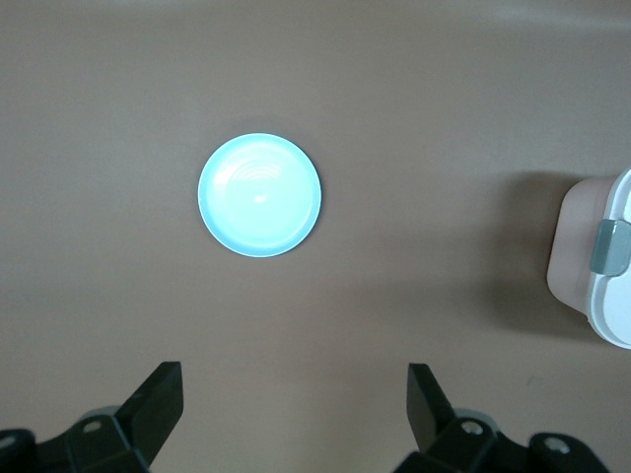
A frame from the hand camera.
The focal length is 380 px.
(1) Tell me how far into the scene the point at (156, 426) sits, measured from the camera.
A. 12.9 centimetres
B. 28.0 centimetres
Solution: A. 12.9 centimetres
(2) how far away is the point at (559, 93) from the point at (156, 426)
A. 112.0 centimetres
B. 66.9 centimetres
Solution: B. 66.9 centimetres
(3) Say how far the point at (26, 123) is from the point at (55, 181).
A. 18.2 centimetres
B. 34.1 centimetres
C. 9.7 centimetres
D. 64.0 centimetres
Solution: C. 9.7 centimetres
